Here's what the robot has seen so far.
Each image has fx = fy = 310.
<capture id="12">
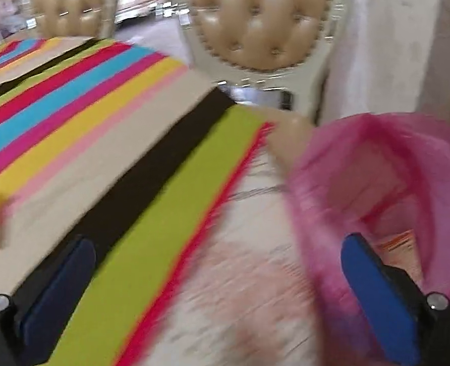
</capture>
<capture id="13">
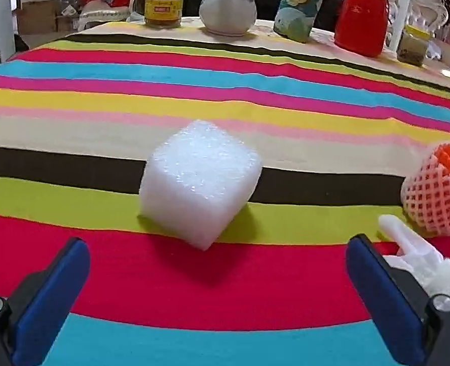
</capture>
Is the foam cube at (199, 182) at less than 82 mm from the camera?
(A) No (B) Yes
(A) No
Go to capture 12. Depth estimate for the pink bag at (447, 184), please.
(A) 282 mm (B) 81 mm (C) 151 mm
(A) 282 mm
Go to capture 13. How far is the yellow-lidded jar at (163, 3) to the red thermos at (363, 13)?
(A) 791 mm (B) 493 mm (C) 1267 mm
(B) 493 mm
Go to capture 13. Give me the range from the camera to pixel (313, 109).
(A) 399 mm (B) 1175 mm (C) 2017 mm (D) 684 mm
(A) 399 mm
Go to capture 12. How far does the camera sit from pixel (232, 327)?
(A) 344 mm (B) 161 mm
(B) 161 mm
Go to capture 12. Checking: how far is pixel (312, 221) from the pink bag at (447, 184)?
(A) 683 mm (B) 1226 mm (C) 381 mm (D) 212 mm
(D) 212 mm
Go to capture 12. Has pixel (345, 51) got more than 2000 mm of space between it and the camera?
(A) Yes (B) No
(B) No
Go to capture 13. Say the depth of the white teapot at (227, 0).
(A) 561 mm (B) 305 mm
(A) 561 mm
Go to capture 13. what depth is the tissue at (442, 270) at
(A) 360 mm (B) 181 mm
(B) 181 mm
